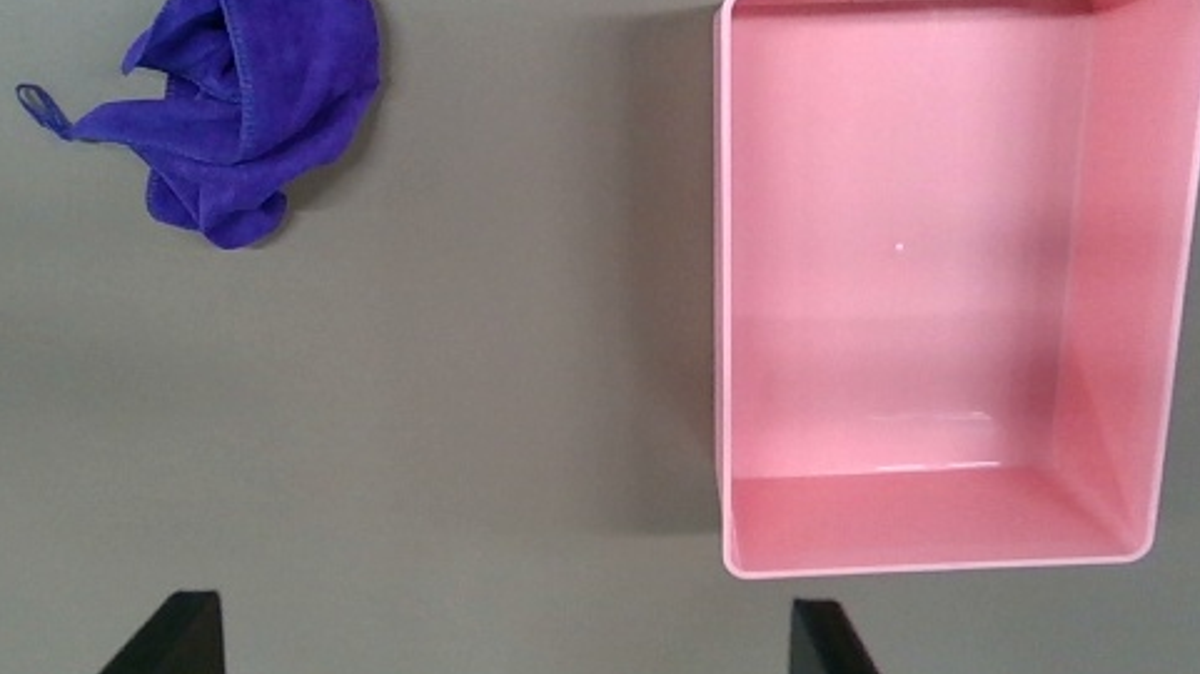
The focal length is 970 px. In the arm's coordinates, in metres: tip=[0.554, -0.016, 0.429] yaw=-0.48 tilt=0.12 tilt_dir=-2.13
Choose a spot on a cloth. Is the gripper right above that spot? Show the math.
Cloth: pixel (265, 36)
Going straight down, the gripper lands at: (561, 199)
Error right in the image: about -0.157 m
Error up in the image: about 0.098 m
Image right, in the arm's axes = (cos(yaw), sin(yaw)) = (cos(-0.48), sin(-0.48)) = (0.887, -0.462)
Image up, in the arm's axes = (-sin(yaw), cos(yaw)) = (0.462, 0.887)
Move = error right * image right + error up * image up = -0.157 * (0.887, -0.462) + 0.098 * (0.462, 0.887) = (-0.094, 0.159) m
Goal = tip + move = (0.554, -0.016) + (-0.094, 0.159) = (0.460, 0.143) m
Distance to move = sqrt((-0.094)^2 + 0.159^2) = 0.185 m
Lined up (within 0.02 m)? 0.185 >= 0.02, so no
